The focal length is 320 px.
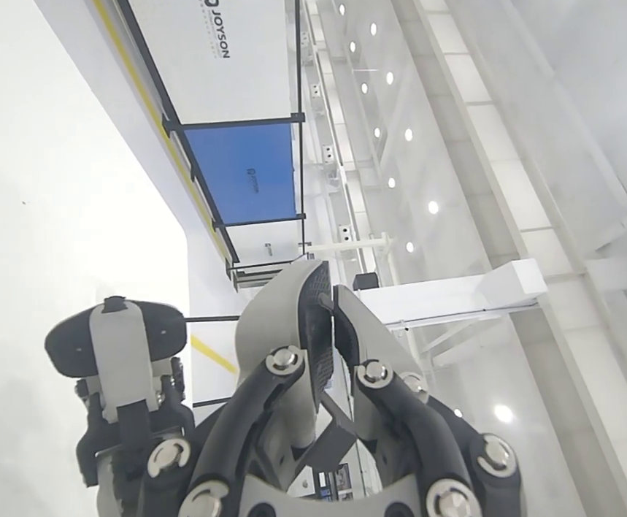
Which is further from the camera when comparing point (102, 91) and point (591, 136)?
point (591, 136)

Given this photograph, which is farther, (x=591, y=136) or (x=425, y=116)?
(x=425, y=116)

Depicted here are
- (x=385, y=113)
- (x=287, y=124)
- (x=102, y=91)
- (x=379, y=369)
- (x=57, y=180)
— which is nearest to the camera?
(x=379, y=369)

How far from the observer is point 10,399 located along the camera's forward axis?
25.7 centimetres

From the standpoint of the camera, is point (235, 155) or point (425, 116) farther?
point (425, 116)

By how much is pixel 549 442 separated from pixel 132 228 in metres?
3.94

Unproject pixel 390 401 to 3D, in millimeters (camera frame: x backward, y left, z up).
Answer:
(-74, -18, -34)

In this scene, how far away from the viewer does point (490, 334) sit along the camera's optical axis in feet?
11.52

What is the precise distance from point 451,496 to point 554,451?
13.256ft

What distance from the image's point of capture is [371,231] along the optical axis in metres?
4.84

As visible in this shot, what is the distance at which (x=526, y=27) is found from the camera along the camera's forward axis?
3.26 m

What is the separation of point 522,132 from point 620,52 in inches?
34.97

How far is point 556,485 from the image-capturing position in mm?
2868

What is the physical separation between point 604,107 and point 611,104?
1.95 inches

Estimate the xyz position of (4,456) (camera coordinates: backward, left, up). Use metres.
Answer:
(-0.242, 0.227, -0.147)

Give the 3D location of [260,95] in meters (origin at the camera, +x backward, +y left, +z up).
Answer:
(-2.002, 0.313, 0.971)

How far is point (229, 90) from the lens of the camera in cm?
195.5

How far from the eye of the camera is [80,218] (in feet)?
1.24

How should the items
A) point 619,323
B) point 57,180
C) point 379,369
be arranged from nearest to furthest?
1. point 379,369
2. point 57,180
3. point 619,323

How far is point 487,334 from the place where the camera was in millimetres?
3543

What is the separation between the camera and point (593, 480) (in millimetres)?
2642

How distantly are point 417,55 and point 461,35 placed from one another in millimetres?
544

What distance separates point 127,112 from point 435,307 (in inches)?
104.77
